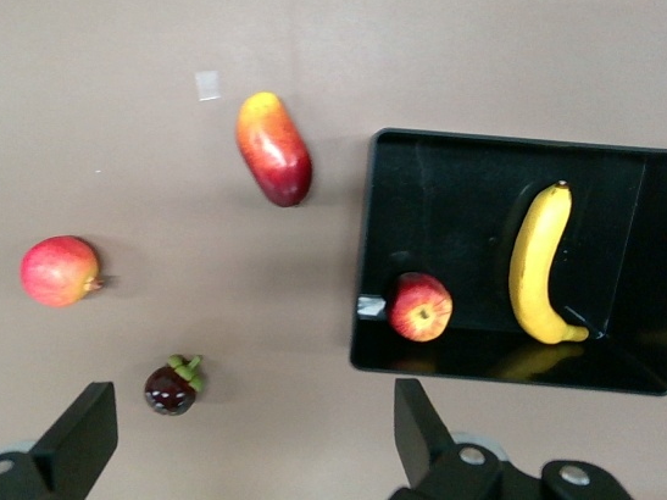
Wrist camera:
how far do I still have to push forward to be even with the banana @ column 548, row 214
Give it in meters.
0.332 meters

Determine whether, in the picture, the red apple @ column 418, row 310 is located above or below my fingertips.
Above

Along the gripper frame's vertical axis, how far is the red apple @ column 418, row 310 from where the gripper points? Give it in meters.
0.069 meters down

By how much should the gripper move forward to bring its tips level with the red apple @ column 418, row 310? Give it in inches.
12.8 inches

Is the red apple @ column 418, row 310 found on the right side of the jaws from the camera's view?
Yes

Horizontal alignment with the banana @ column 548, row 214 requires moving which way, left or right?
Right

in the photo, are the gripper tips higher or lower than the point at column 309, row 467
Higher

